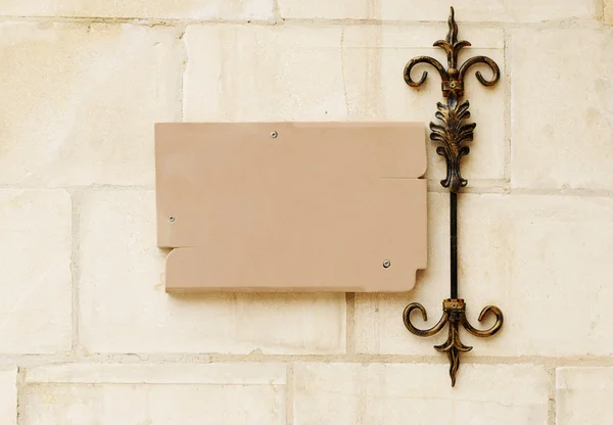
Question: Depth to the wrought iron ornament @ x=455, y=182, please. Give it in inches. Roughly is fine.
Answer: 71 inches

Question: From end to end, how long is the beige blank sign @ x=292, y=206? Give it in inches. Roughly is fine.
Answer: 19 inches

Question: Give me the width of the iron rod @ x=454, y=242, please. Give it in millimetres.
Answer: 11 millimetres

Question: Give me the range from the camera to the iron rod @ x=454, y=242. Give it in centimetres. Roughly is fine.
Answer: 180 centimetres

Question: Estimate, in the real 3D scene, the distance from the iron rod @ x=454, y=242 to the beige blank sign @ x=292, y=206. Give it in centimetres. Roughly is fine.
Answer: 30 centimetres

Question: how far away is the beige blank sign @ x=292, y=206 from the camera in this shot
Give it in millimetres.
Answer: 1784 millimetres

